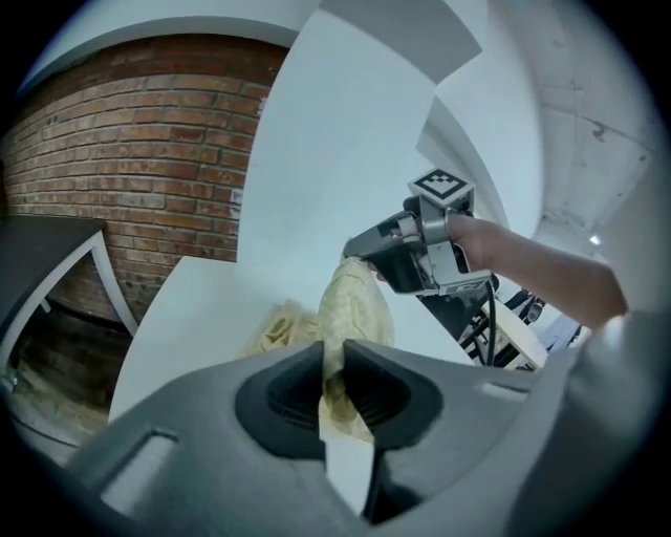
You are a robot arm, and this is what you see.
The distance from the camera to pixel <306, 222> comes out to 41.1 centimetres.
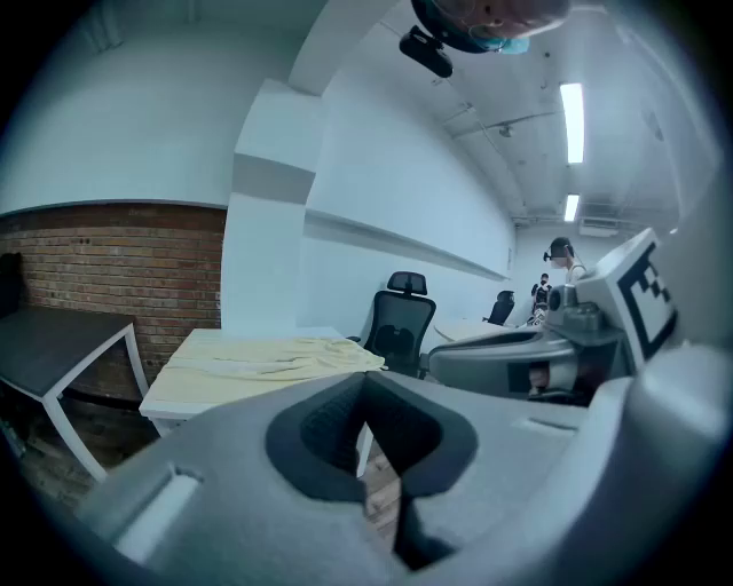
The distance from the camera to pixel <379, 193> comes out to 133.2 centimetres.
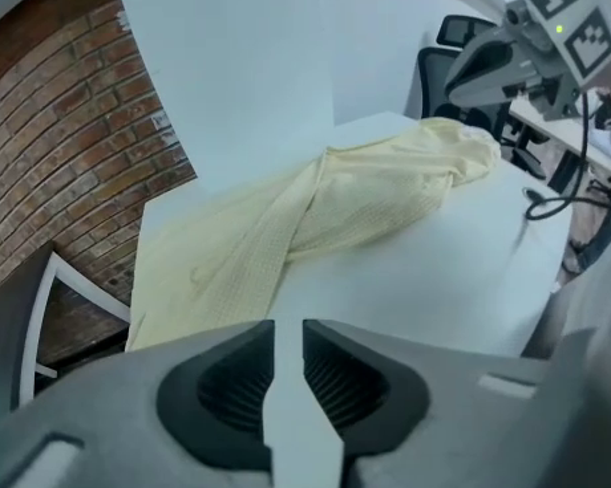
The distance from the camera to pixel <178, 92> comes out to 29.2 centimetres.
